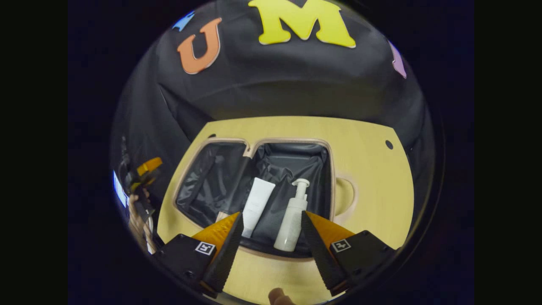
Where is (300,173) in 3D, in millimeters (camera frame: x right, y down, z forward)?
(74, 55, 353)

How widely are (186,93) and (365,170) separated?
0.864 metres

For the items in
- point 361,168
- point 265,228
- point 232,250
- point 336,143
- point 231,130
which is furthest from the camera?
point 231,130

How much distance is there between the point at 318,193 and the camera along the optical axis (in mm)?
299

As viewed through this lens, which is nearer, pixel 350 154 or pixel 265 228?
pixel 265 228

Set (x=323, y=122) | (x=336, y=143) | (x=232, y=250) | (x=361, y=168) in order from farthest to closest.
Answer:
1. (x=323, y=122)
2. (x=336, y=143)
3. (x=361, y=168)
4. (x=232, y=250)

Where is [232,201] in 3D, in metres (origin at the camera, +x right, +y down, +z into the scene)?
(-0.087, 0.113, 0.267)

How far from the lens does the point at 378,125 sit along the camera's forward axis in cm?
44.6

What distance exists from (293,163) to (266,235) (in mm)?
230

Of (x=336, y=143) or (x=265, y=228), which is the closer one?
(x=265, y=228)

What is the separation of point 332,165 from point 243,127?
439 mm

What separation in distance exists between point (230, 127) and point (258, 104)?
0.603 feet

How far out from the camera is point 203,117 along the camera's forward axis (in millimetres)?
659

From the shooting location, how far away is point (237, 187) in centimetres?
28.8

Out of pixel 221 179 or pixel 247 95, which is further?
pixel 247 95

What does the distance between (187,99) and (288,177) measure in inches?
26.49

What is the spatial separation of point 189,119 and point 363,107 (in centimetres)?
92.7

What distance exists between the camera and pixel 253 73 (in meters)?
0.421

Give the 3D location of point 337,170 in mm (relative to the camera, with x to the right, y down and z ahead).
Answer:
(188, 48, 352)

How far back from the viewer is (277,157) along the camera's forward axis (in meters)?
0.393

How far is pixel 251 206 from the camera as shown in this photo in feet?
0.920

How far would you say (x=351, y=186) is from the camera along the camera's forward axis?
0.313 metres

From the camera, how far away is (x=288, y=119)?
0.564 metres
